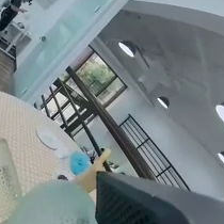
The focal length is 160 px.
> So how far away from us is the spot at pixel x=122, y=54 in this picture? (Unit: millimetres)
5586mm.
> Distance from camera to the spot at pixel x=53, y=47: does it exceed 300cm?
No.
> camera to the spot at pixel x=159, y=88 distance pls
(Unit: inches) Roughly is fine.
256in.
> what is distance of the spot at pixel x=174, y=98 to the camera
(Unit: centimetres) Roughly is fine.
691cm.
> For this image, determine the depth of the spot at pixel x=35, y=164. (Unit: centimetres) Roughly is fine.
57cm.
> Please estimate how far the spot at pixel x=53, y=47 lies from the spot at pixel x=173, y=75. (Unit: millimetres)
4942mm.
